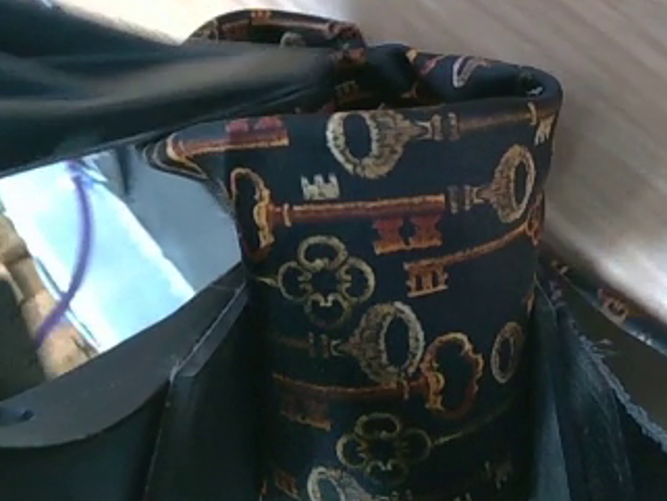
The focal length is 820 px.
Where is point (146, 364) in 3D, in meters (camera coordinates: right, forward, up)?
(-0.020, 0.092, -0.012)

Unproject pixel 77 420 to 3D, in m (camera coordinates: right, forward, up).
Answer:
(-0.021, 0.072, -0.014)

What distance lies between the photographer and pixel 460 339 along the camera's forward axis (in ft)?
0.343

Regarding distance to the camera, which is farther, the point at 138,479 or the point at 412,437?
the point at 412,437

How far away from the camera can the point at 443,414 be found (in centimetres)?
10.7

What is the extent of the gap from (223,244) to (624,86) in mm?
249

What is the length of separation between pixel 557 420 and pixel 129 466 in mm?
58

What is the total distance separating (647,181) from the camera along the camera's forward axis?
13.8cm

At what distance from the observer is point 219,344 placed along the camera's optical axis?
9.9 cm

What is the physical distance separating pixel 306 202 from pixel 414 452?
3.6 cm

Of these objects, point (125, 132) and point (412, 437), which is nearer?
point (412, 437)

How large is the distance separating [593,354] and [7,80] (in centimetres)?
10.2

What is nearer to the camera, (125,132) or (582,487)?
(582,487)

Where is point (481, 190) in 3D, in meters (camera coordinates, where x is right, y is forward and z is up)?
(0.018, 0.099, 0.007)

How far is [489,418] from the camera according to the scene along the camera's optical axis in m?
0.110

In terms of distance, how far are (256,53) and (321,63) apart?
0.012 m

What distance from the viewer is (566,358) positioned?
4.04 inches

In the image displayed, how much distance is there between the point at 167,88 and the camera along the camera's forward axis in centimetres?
13.2

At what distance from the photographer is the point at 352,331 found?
0.104 m

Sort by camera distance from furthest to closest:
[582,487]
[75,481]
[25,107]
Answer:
[25,107] > [582,487] > [75,481]

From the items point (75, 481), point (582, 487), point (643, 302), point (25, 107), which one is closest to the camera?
point (75, 481)

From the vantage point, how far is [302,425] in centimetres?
11.2

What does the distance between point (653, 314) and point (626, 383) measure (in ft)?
0.258
